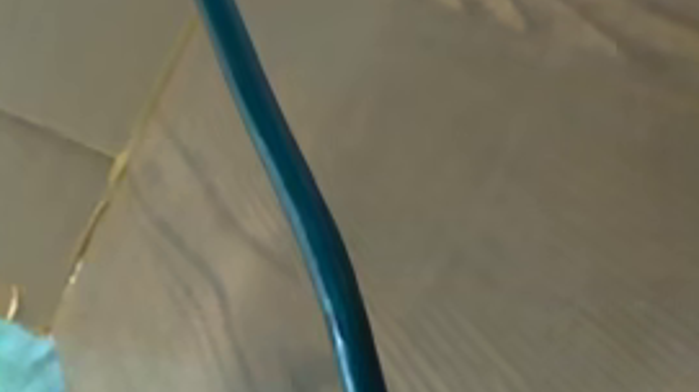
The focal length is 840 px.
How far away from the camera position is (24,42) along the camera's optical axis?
0.82 m

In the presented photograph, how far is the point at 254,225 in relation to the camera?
58.3 cm

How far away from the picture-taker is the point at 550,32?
0.40m

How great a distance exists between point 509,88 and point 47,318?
684mm

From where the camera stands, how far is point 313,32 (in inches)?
24.47

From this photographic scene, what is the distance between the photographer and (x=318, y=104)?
1.868ft

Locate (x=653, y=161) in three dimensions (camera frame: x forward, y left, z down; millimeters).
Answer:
(316, -115, -13)

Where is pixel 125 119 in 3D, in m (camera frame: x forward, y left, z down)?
(0.883, 0.232, -0.078)

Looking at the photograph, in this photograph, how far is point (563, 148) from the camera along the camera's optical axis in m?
0.36

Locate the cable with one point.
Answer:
[297,215]

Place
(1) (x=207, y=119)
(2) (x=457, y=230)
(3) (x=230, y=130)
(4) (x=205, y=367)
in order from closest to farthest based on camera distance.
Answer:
(2) (x=457, y=230) < (4) (x=205, y=367) < (3) (x=230, y=130) < (1) (x=207, y=119)

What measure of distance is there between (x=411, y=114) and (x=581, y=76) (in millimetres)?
122

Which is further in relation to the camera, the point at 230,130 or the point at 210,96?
the point at 210,96

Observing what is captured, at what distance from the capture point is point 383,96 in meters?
0.50

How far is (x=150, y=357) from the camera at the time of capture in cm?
64.6

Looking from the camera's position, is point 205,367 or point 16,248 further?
point 16,248

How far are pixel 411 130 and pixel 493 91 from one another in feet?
0.20

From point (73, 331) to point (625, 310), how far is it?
2.174 ft
